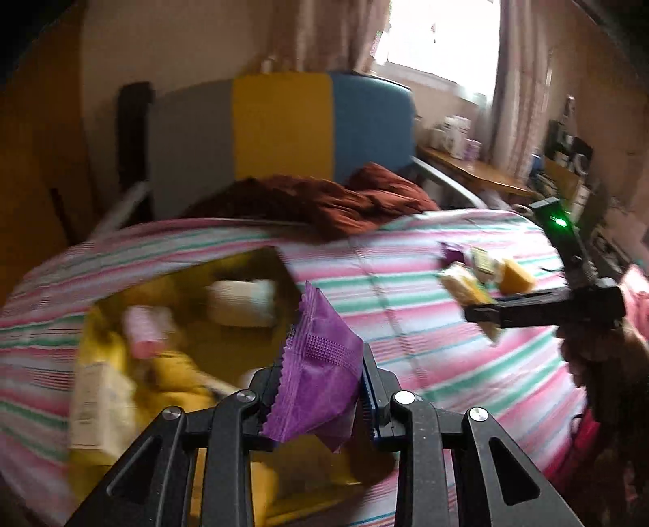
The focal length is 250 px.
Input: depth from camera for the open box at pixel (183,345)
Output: 254 mm.
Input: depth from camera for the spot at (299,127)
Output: 802 mm.
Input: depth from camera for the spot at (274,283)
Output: 323 mm.
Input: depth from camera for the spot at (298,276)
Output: 348 mm.
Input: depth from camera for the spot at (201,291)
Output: 305 mm.
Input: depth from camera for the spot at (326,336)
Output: 103 mm.
